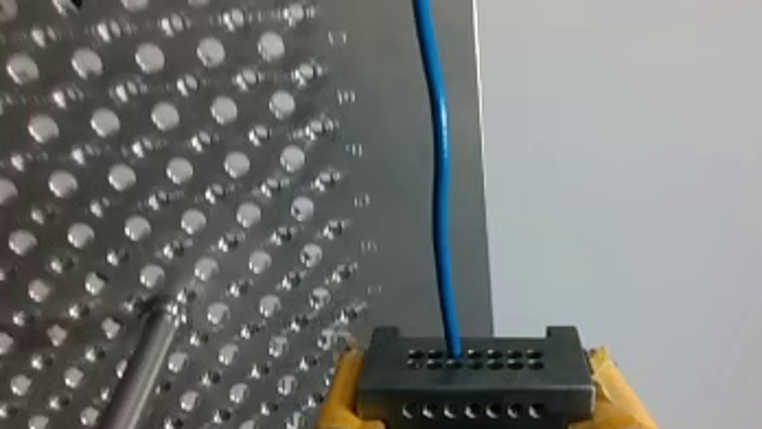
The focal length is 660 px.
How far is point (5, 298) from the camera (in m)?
0.25
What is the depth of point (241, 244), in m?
0.26
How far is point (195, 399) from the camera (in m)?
0.28
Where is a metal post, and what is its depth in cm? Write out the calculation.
Pixel: (125, 412)
Edges: (105, 411), (137, 425)
Span in pixels = sqrt((137 - 105)^2 + (425 - 411)^2) = 35 px
True span: about 1.0 cm
Distance from the camera = focal length * true span / span in pixels = 660 * 1.0 / 35 = 18.9 cm
